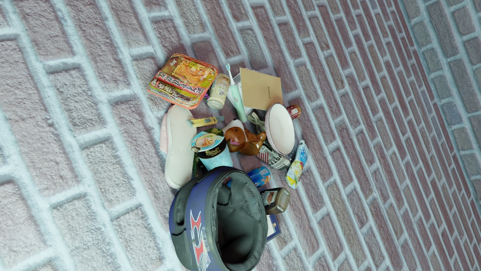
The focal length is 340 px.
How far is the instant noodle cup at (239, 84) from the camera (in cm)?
128.3
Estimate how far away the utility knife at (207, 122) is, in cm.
113.2
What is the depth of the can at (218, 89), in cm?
118.6
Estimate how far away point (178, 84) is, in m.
1.019
